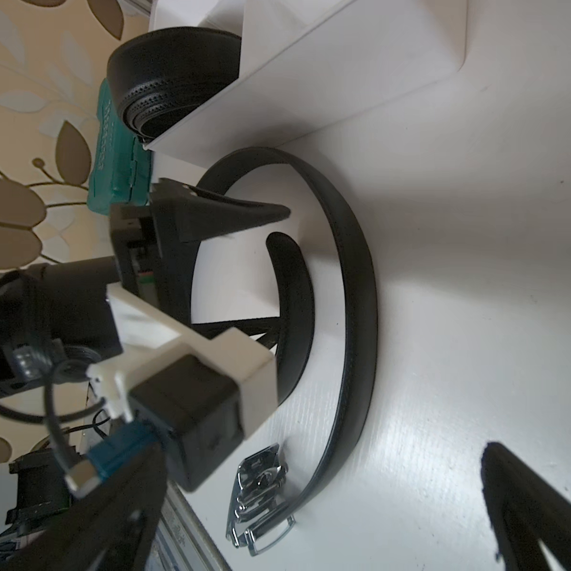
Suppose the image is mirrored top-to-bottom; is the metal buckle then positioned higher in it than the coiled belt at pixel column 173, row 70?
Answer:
yes
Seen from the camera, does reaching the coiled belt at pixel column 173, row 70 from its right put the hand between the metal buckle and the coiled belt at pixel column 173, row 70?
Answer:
yes
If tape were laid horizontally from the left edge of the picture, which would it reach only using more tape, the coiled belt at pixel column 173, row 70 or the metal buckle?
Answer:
the metal buckle
